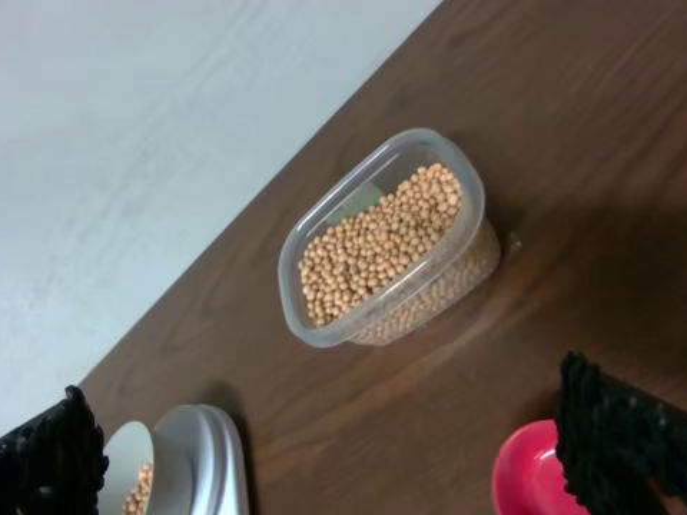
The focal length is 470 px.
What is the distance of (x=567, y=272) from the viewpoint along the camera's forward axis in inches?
11.38

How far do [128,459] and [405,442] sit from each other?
27.7 centimetres

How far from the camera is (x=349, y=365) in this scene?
375 millimetres

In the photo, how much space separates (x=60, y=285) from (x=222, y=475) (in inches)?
16.08

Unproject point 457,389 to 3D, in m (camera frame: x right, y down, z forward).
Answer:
(0.073, 0.085, 0.304)

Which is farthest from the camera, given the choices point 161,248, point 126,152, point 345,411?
point 161,248

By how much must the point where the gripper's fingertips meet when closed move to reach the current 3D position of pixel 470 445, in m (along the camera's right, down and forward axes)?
(0.082, 0.078, 0.189)

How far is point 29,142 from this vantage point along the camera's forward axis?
1.590ft

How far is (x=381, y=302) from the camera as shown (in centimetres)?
28.1

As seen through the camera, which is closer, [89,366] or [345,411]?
[345,411]

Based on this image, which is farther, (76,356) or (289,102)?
(76,356)

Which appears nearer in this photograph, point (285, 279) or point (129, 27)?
point (285, 279)

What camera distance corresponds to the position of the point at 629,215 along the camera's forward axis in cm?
27.9

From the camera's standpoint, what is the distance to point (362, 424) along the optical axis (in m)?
0.342

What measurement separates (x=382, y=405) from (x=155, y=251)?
1.386 feet

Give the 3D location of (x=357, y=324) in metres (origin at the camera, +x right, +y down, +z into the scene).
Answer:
(0.008, 0.041, 0.291)

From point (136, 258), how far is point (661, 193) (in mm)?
585

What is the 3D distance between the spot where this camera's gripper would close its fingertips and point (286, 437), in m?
0.317

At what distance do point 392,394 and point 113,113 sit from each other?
0.412 m

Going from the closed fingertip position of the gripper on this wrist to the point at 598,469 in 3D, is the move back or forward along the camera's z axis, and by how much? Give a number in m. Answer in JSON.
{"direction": "back", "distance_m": 0.018}

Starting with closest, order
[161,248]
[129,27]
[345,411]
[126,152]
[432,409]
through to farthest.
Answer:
[432,409]
[345,411]
[129,27]
[126,152]
[161,248]

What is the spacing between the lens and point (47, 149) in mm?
494

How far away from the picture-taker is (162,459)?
364mm

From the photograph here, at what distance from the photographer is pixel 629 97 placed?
12.25 inches

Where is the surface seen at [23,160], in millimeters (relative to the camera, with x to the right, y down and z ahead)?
(-361, -109, 496)

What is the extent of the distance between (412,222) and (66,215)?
0.452m

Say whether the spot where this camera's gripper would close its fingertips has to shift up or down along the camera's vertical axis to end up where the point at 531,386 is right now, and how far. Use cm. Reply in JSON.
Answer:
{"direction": "down", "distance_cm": 4.0}
